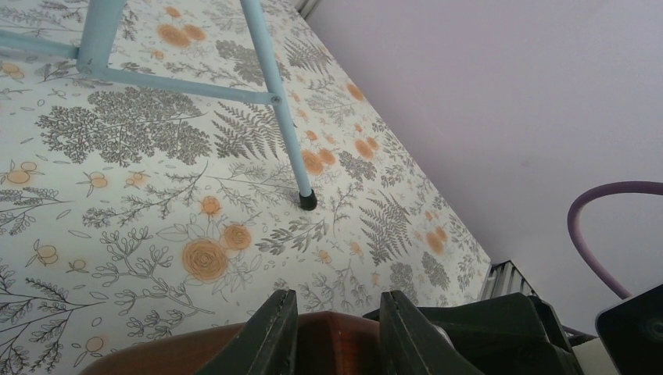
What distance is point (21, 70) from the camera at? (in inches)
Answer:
About 11.0in
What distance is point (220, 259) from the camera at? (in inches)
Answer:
About 11.8in
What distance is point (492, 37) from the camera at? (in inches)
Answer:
About 24.1in
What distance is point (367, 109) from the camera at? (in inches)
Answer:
About 26.9in
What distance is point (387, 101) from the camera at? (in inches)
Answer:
About 29.3in
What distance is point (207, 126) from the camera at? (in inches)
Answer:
About 15.0in
